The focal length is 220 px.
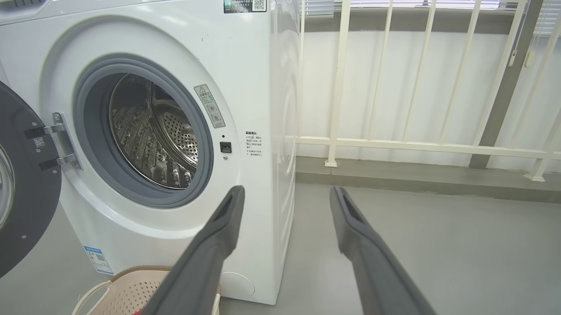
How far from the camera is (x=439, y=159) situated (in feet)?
4.28

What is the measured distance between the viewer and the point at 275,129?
0.41 m

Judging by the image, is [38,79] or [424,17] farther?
[424,17]

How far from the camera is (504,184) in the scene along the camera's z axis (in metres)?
1.08

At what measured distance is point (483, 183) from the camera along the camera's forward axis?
1.11m

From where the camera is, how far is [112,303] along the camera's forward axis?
50.4cm

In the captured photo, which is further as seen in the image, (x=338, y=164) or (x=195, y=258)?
(x=338, y=164)

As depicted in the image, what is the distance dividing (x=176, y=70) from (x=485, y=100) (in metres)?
1.50

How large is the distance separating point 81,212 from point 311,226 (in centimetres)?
75.0

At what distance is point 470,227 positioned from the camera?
34.12 inches

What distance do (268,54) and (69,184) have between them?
593 millimetres

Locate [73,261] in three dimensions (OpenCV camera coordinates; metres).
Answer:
(-0.730, 0.375, 0.740)

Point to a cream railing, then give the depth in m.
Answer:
(416, 144), 1.165 m

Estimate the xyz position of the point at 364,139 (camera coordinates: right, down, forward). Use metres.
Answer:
(0.493, -0.100, 1.218)

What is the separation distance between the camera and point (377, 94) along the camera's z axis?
3.749 feet

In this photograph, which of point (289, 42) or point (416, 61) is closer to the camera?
point (289, 42)

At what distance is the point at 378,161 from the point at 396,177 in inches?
7.44

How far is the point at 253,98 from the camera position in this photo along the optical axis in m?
0.36
